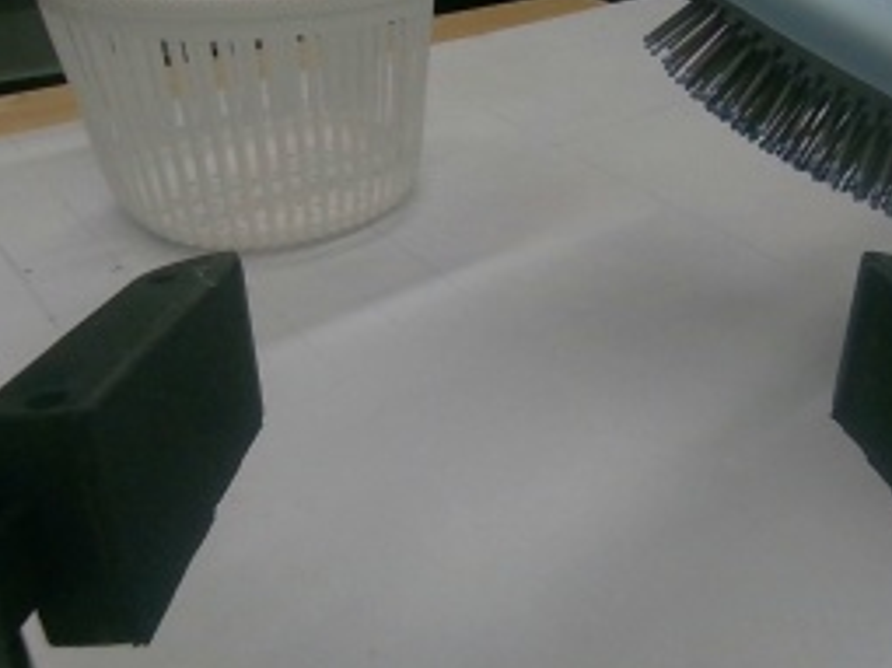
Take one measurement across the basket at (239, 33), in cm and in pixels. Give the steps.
Actual size ≈ 12.1 cm
Edges: (75, 87), (425, 87)
Size in the image = 425 - 75 = 350 px
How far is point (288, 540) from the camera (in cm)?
19.2
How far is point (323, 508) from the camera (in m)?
0.200
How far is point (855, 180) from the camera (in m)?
0.185
